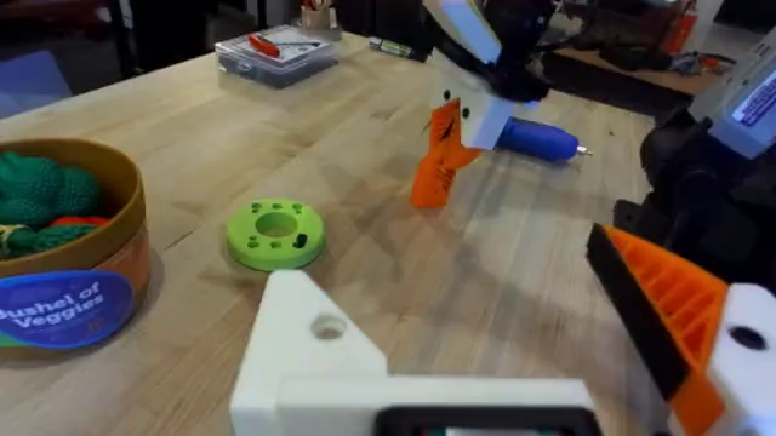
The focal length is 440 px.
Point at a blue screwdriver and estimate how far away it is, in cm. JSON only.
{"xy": [540, 139], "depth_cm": 61.6}
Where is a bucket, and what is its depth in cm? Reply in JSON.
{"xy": [73, 273], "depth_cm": 25.3}
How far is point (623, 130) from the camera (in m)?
0.774
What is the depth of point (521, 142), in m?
0.626
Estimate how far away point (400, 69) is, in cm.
85.6
